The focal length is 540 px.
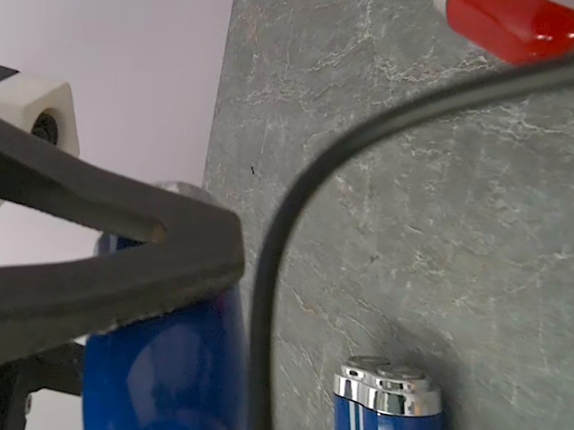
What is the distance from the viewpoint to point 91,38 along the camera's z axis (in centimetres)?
50.7

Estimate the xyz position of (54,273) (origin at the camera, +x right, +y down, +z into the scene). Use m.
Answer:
(-0.040, 0.009, 0.087)

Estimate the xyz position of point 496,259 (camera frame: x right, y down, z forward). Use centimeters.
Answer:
(8.3, 1.8, 25.2)

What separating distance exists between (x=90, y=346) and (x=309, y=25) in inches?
12.91

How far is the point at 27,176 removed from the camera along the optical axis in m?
0.10

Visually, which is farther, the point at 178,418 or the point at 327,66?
the point at 327,66

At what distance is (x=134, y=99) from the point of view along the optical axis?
0.55 metres

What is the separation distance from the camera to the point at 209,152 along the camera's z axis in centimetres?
53.8

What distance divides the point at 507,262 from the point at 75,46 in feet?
1.39

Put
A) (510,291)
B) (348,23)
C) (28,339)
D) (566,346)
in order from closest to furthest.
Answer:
(28,339) → (566,346) → (510,291) → (348,23)

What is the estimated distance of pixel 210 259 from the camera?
10.1 centimetres

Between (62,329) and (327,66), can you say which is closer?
(62,329)

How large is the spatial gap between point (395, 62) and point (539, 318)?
0.14 meters

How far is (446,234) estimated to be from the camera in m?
0.28

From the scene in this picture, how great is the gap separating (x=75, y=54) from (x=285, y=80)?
228 mm

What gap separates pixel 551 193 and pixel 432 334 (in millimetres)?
81

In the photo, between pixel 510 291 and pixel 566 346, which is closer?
pixel 566 346

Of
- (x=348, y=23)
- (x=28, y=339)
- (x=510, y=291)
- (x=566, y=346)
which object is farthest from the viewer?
(x=348, y=23)

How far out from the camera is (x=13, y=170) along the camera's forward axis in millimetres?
105

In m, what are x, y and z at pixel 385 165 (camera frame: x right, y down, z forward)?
(0.048, -0.024, 0.314)

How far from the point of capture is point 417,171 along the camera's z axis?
11.53 inches

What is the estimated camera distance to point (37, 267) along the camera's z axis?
0.284ft
